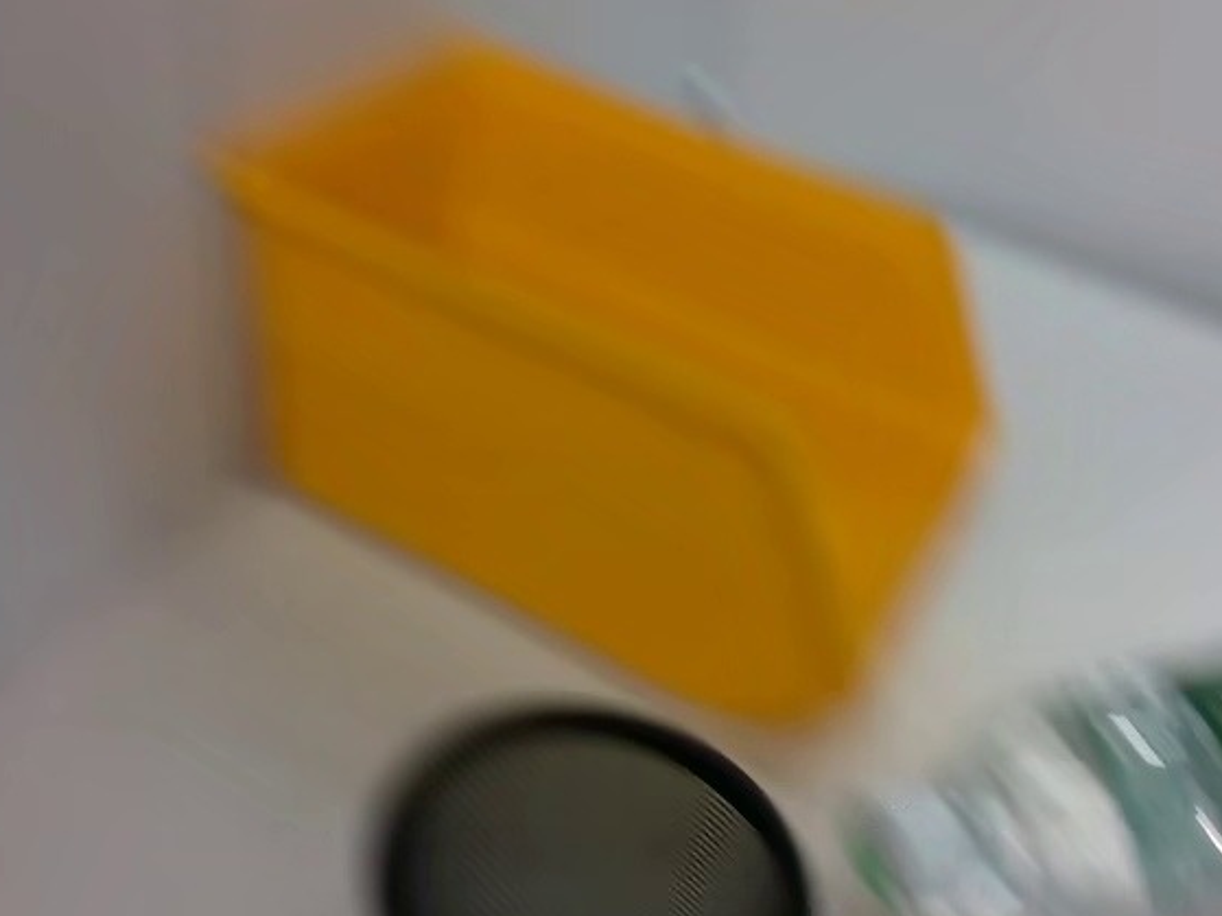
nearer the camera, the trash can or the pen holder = pen holder
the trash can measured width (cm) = 23.4
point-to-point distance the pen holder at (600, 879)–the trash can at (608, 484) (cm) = 13.3
